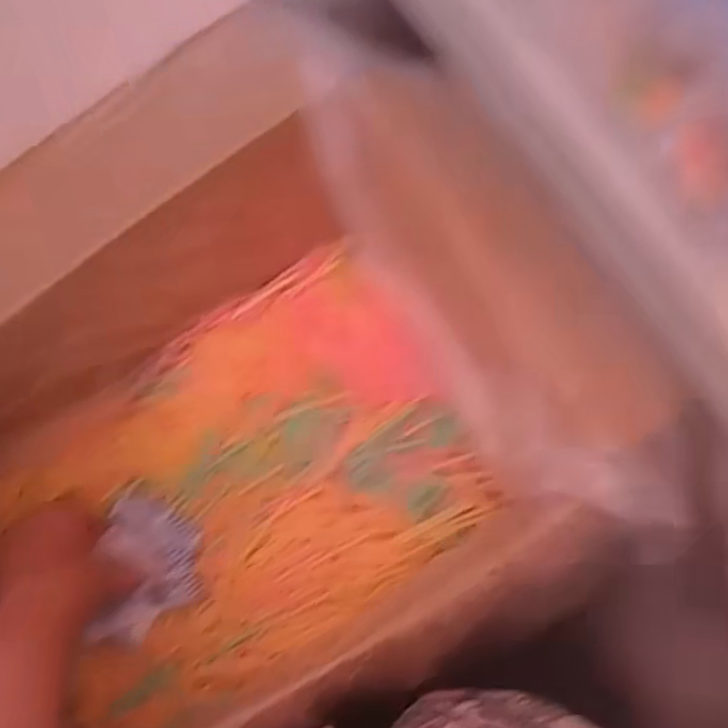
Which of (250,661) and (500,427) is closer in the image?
(500,427)

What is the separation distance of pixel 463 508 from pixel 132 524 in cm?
25.3

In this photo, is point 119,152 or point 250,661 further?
point 250,661

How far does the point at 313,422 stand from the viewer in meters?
0.542

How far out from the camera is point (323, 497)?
51.8 cm

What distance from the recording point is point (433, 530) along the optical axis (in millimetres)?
481

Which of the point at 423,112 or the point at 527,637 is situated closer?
the point at 527,637

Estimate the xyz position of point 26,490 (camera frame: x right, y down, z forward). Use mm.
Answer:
(-262, 100, 511)

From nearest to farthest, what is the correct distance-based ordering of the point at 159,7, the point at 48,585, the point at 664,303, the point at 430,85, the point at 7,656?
1. the point at 7,656
2. the point at 48,585
3. the point at 664,303
4. the point at 430,85
5. the point at 159,7

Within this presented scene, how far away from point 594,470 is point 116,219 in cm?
29.9

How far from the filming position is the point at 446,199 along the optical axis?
39.3 centimetres

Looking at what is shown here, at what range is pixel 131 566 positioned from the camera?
0.507 meters

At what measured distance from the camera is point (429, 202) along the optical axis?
0.391 m

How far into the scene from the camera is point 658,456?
363 mm

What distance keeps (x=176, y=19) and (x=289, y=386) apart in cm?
25.7

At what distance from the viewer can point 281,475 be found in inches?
20.36

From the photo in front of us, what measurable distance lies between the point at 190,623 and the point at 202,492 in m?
0.100

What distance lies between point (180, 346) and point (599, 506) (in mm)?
335

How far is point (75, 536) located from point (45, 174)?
20.7cm

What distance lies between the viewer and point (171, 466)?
0.541m

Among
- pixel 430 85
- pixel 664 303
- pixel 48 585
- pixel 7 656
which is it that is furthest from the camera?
pixel 430 85

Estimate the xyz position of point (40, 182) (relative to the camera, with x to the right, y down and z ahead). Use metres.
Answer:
(-0.177, -0.094, 0.392)

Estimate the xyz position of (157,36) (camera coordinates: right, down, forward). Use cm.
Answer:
(-14.1, -21.0, 51.3)
